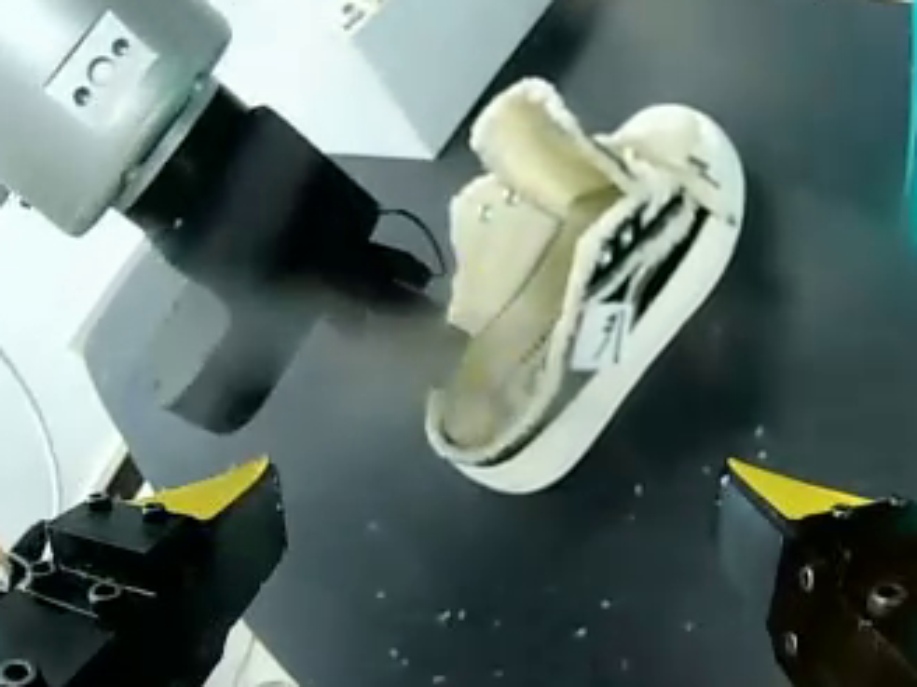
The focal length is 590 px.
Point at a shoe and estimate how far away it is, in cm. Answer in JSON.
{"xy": [591, 244], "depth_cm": 25.9}
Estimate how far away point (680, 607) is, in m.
0.234
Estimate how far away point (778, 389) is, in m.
0.278
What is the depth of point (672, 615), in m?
0.233
